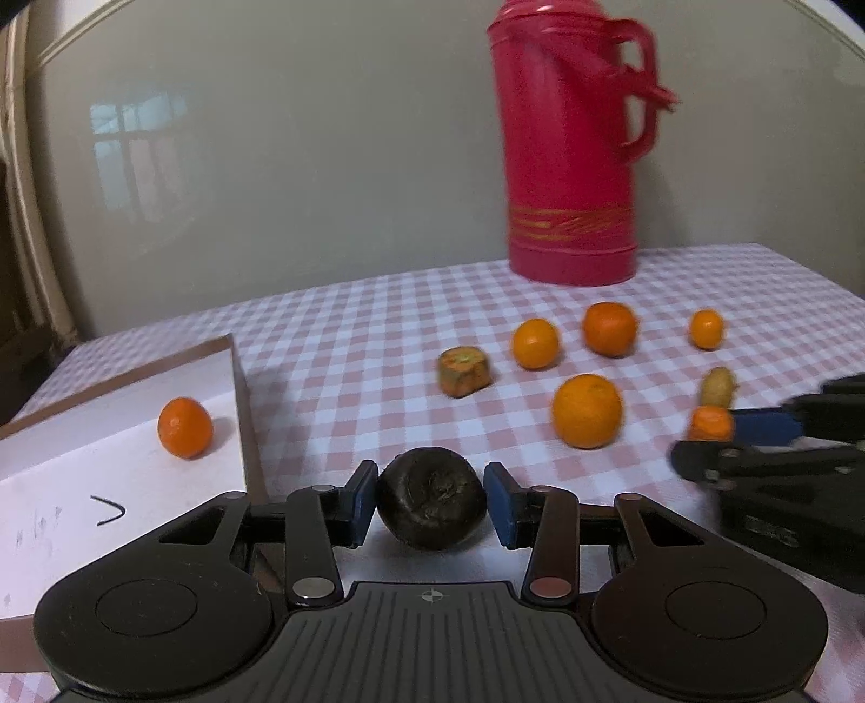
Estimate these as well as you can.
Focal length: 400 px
What's the minimum gripper opening that fits around the dark round fruit located at (431,499)?
3.7 centimeters

Roughly how far is the dark round fruit located at (431,499) from the shallow white box located at (91,445) in the actual scene?
29.2 centimeters

Depth comparison between the small orange fruit located at (587,404) and the dark round fruit located at (431,499): which is farther?
The small orange fruit

